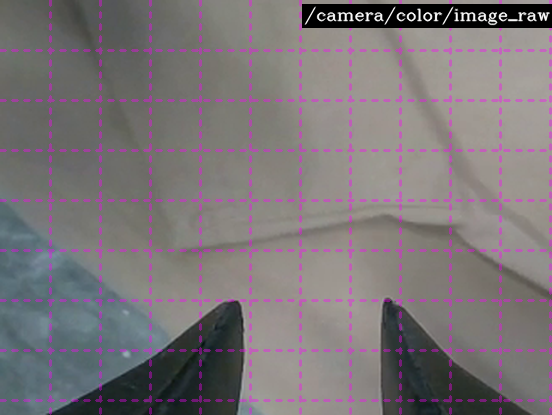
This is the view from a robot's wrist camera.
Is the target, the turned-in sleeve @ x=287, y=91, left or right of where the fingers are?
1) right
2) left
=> 2
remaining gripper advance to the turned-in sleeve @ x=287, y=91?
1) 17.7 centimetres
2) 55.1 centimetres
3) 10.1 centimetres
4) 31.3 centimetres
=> 3
